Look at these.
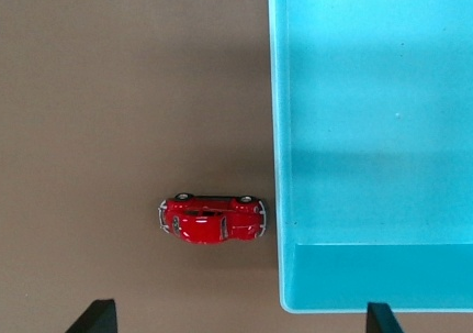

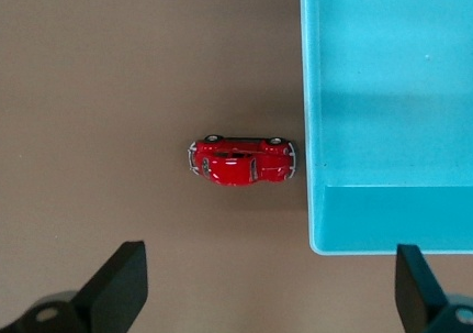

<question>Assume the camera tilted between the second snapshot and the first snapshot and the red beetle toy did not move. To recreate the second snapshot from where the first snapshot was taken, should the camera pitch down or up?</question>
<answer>down</answer>
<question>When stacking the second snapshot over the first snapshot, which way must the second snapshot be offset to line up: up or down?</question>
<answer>down</answer>
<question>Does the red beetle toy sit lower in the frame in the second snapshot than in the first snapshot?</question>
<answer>no</answer>
